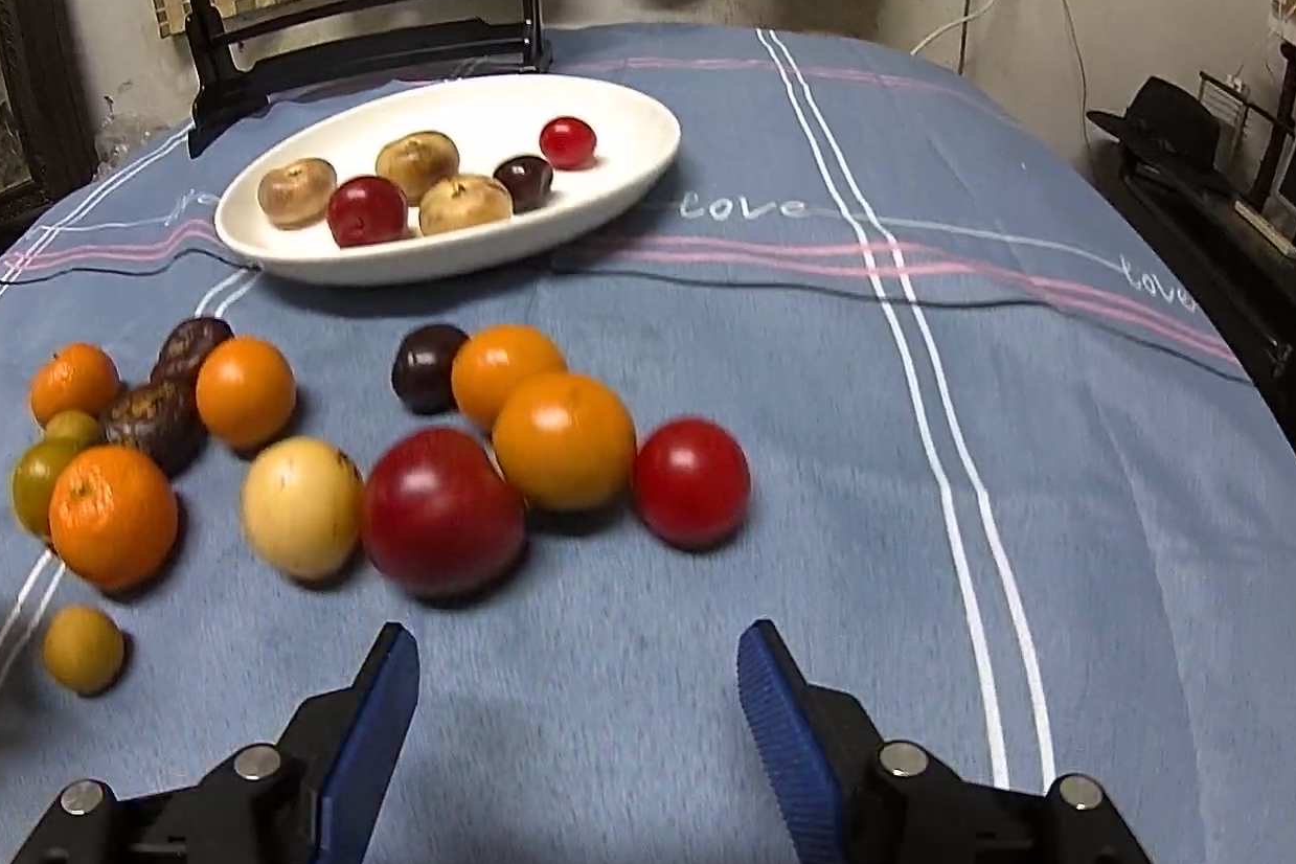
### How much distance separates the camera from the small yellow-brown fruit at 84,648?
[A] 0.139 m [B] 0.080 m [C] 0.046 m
A

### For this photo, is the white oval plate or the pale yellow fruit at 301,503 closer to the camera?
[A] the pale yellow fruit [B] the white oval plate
A

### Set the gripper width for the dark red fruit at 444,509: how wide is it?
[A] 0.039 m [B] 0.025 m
A

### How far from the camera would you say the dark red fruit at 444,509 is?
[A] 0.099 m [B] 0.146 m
B

